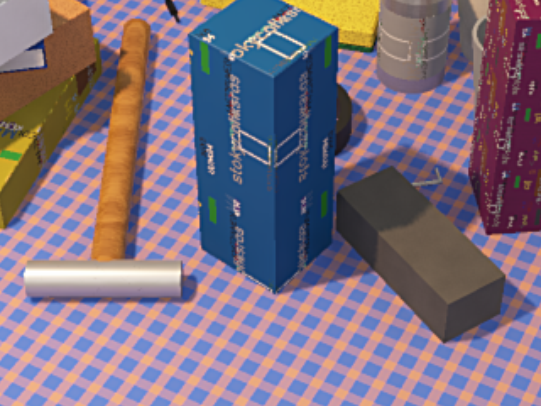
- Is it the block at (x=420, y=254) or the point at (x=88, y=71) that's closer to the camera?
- The block at (x=420, y=254), it seems.
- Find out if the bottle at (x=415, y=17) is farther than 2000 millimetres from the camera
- No.
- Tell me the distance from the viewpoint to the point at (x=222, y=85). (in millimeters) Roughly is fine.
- The depth is 879 millimetres.
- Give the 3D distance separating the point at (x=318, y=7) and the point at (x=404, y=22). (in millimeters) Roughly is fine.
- The distance is about 120 millimetres.
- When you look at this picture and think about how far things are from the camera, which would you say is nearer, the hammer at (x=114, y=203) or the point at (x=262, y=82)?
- The point at (x=262, y=82) is nearer.
